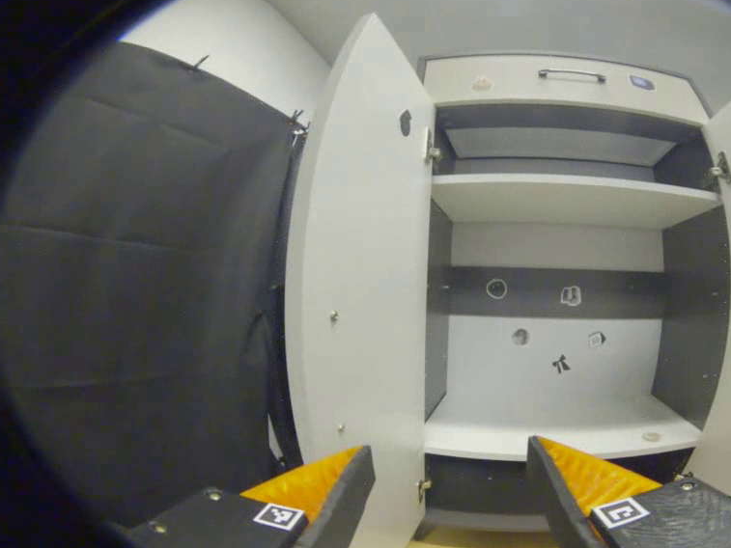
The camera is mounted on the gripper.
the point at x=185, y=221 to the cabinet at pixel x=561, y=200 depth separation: 16 inches
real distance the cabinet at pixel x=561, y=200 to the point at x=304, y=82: 75 inches
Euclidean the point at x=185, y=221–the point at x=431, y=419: 36 inches
